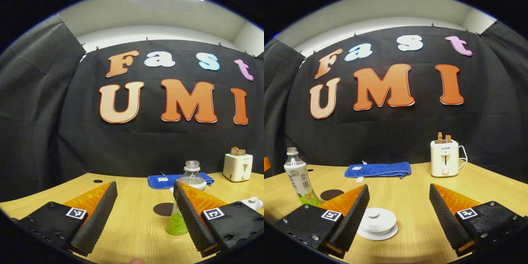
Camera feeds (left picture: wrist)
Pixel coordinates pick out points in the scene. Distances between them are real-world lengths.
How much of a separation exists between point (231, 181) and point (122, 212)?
582mm

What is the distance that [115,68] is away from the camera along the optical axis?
0.784 metres

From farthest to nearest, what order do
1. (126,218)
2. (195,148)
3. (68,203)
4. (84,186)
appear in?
(195,148) > (84,186) > (126,218) > (68,203)

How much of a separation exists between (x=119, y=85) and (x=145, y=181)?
27.98 inches

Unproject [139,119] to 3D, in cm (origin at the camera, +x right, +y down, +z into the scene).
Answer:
(4.4, -8.5, 68.6)

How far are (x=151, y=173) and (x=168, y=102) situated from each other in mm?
502

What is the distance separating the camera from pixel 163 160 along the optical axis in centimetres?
65.6

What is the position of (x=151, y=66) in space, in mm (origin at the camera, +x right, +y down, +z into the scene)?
(126, -542, 723)

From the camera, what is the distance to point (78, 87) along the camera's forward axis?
804 millimetres

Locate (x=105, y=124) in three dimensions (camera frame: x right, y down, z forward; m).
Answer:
(-0.166, -0.056, 0.726)

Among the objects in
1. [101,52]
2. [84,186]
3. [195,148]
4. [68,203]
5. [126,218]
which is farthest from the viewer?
[101,52]

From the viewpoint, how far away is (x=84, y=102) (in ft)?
2.543

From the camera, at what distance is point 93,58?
0.844 metres

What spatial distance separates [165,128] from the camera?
662mm

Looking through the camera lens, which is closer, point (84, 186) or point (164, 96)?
point (84, 186)

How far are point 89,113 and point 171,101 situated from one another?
1.767 feet

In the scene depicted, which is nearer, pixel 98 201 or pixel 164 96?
pixel 98 201

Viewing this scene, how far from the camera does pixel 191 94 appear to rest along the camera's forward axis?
638 millimetres

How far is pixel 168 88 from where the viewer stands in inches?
26.37

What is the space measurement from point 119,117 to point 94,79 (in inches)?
16.82

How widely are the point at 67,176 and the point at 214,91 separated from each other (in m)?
1.263

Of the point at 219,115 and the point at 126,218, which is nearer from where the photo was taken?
the point at 126,218

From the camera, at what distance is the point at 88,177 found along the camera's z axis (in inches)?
24.95
